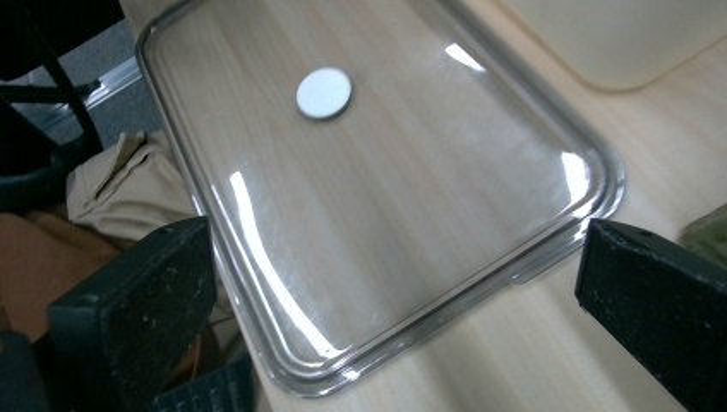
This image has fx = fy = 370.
For a 16 mm opening, is the white round disc at (323, 93) narrow enough? Answer: No
How far is the wooden table at (530, 342) from the white round disc at (323, 93)? (Unit: mm) Answer: 178 mm
So how far away from us is the wooden table at (530, 342) in this picture? (Unit: mm) Answer: 169 mm
Give me the range from the camera to the white round disc at (323, 93). (Unit: mm) Answer: 231 mm
